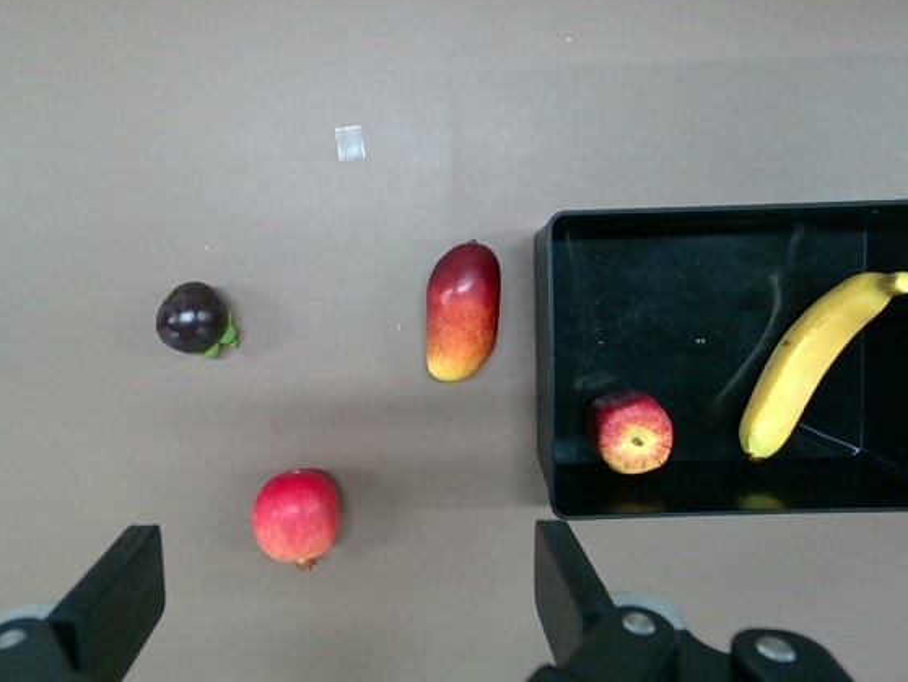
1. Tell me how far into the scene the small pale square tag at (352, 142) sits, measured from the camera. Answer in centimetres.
About 57.1 centimetres
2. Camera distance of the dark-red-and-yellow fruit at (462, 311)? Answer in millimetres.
About 524 millimetres
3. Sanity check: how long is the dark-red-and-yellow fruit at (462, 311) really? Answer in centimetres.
About 11.7 centimetres
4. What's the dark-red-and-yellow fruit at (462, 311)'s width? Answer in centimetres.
About 6.0 centimetres
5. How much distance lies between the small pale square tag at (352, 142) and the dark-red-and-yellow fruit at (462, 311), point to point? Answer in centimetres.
About 18.5 centimetres
